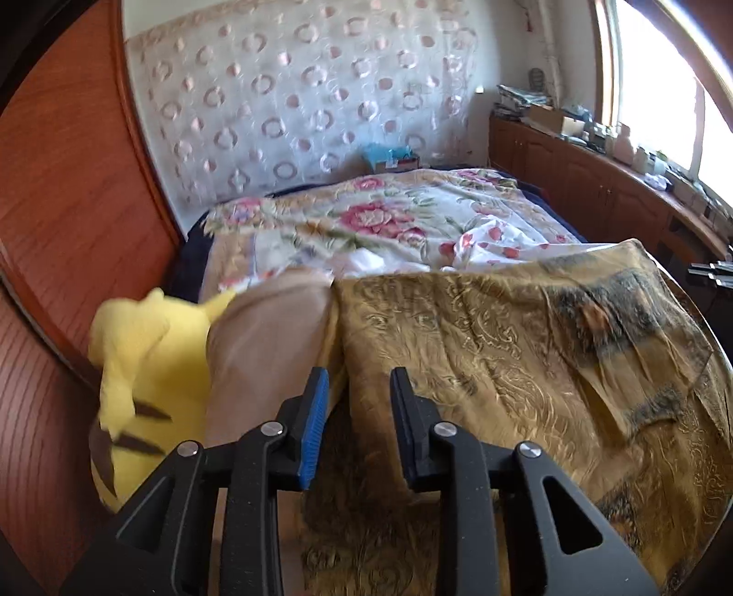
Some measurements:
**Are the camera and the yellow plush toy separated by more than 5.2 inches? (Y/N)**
Y

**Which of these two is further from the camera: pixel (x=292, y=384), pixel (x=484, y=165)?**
I'd go with pixel (x=484, y=165).

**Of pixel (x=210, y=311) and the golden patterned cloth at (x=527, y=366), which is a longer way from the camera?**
Farther: pixel (x=210, y=311)

